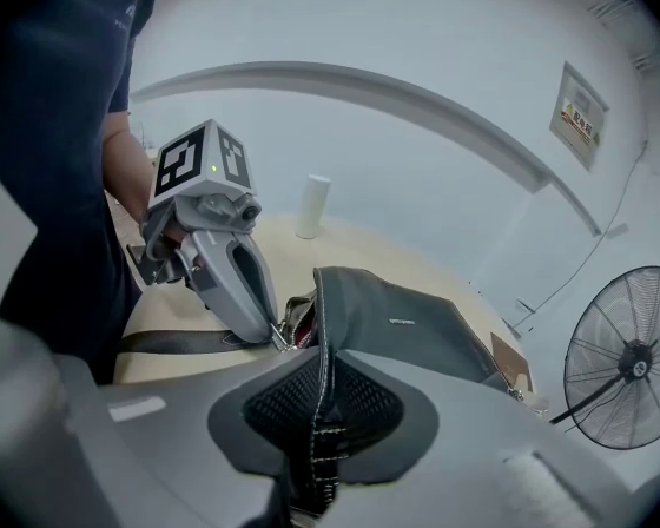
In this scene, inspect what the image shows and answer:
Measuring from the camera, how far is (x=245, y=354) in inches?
8.13

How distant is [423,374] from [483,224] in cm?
126.2

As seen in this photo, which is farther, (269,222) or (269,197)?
(269,197)

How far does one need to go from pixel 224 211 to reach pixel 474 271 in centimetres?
142.0

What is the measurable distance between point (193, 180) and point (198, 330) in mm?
203

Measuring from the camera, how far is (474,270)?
1036 mm

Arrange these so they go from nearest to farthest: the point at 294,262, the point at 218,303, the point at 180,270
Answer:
the point at 218,303 < the point at 180,270 < the point at 294,262

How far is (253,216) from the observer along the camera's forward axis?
18.2 centimetres

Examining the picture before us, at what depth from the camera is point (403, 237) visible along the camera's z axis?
1.117 meters

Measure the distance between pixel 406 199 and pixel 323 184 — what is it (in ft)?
2.550

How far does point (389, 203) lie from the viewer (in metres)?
1.043

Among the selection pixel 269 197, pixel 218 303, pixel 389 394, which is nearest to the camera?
pixel 389 394

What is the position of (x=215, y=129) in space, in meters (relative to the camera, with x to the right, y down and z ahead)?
(-0.098, -0.116, 0.115)

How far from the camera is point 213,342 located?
0.203 m

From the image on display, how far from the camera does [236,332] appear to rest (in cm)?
13.4

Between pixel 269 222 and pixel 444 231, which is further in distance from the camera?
pixel 444 231

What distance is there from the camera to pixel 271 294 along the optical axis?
0.182m

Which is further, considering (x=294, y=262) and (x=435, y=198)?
(x=435, y=198)

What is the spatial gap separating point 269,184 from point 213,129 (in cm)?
121.1

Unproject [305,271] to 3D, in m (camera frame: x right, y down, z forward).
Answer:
(-0.053, 0.017, 0.385)

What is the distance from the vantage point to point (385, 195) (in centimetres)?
102.6

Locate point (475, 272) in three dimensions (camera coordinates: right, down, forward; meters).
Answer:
(1.012, 0.062, 1.039)

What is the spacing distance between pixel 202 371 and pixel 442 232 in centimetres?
125.8
